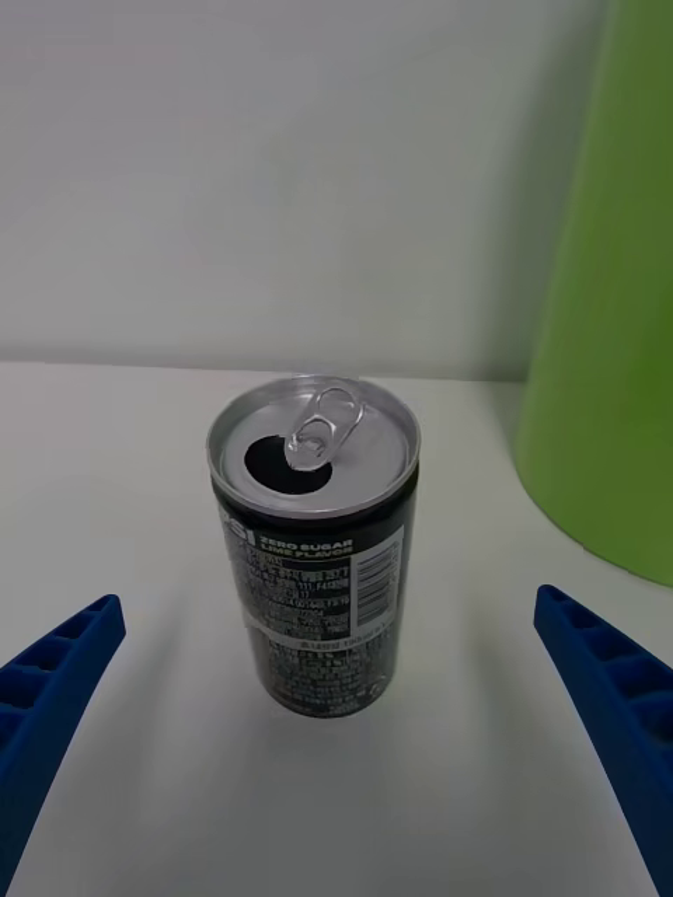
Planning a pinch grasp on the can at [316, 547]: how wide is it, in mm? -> 47mm
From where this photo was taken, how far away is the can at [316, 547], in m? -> 0.122m
